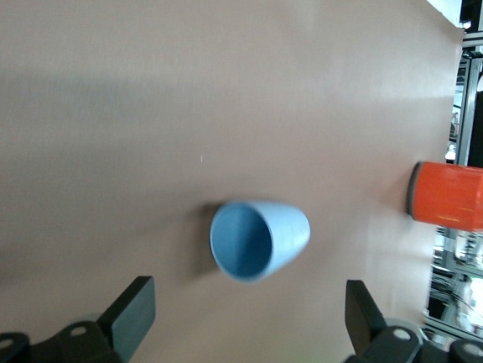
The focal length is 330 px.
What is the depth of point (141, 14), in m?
0.250
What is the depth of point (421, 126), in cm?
93.3
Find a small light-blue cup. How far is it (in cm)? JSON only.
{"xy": [257, 237], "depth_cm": 37.4}
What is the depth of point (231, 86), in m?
0.333
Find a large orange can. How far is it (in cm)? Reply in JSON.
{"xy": [451, 196], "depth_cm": 83.8}
